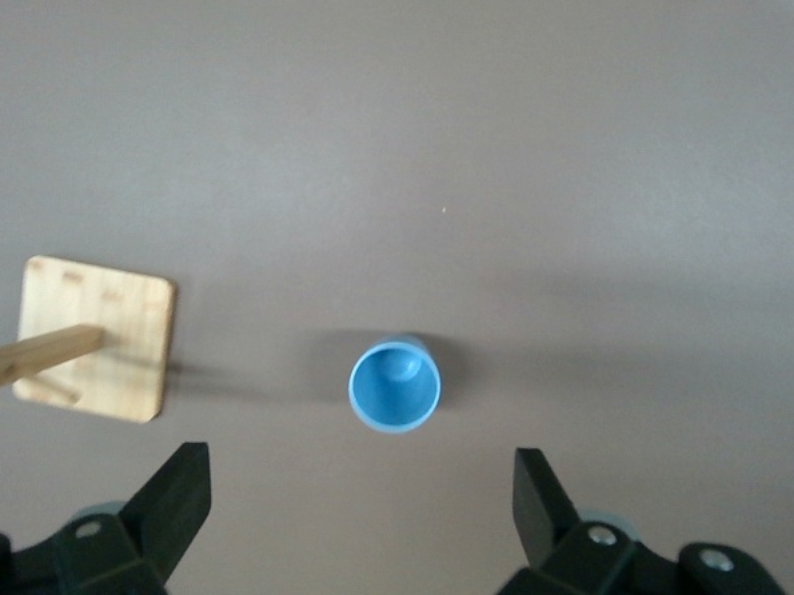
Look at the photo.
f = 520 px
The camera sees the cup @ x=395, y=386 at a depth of 549 mm.
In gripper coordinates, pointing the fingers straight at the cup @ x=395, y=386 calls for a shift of 10 mm right and 83 mm down.
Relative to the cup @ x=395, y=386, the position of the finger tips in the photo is lower.
